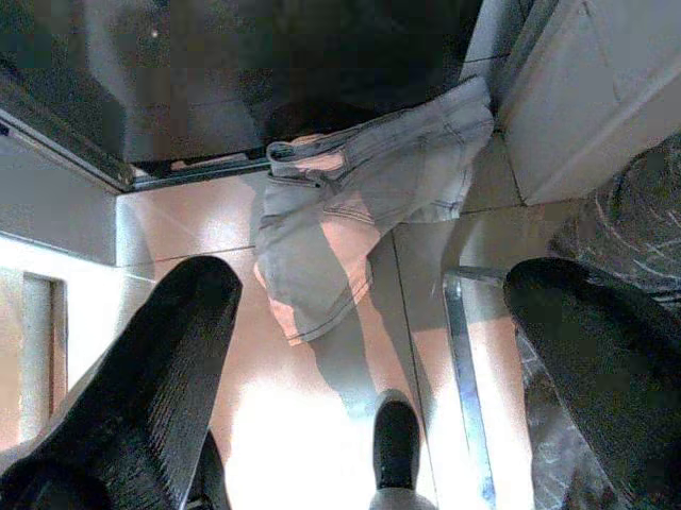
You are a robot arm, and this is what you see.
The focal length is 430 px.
1. Out of the spot at column 256, row 260 and the spot at column 654, row 428, which is closer in?
The spot at column 654, row 428 is the nearer one.
2. Find the distance between the spot at column 452, row 70 and the camera. (Unit: cm)
Around 59.5 cm.
3. ok so the spot at column 439, row 241 and the spot at column 43, row 197, which one is further away from the camera in this shot
The spot at column 439, row 241 sits farther back.
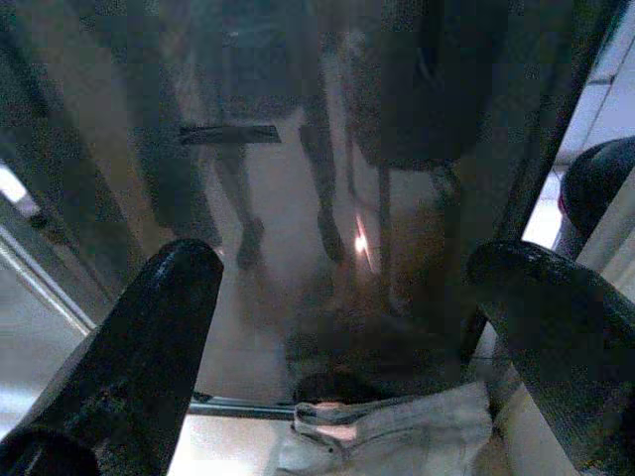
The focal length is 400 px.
4. Out of the spot at column 289, row 361 and the spot at column 245, row 440, which is closer in?
The spot at column 289, row 361 is the nearer one.
5. Find the distance between the spot at column 552, row 80 and the camera. (Unit: cm)
Around 30.1 cm.
6. ok so the spot at column 63, row 216 and the spot at column 274, row 333, which one is further away from the camera in this shot
The spot at column 274, row 333 sits farther back.
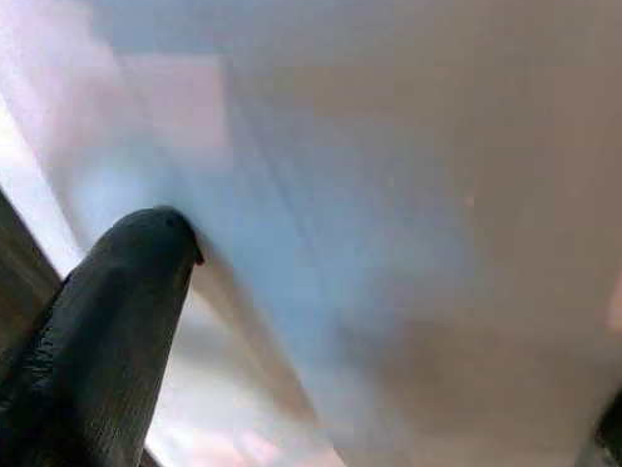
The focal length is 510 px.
7. Out of the spot at column 618, row 419 and the spot at column 49, row 224, which is closer in?
The spot at column 618, row 419 is the nearer one.
8. Find the distance between the spot at column 144, row 226 and the camera. (Unit: cm)
Around 8.0 cm.
9. ok so the spot at column 233, row 158 and the spot at column 425, row 432, which one is further away from the camera in this shot
The spot at column 425, row 432 sits farther back.
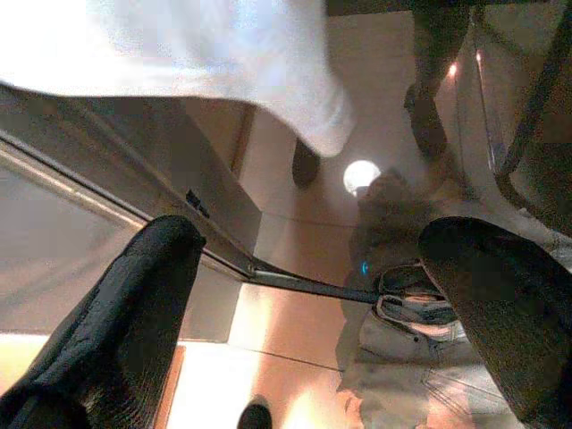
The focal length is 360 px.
10. Out of the spot at column 304, row 272 and the spot at column 128, row 339, which is closer in?
The spot at column 128, row 339 is the nearer one.
11. Find the distance between the spot at column 55, row 168 and the camera. (Unit: cm)
Around 30.1 cm.
12. ok so the spot at column 73, row 222 and the spot at column 13, row 167, which one is further away from the camera in this shot
The spot at column 73, row 222 sits farther back.
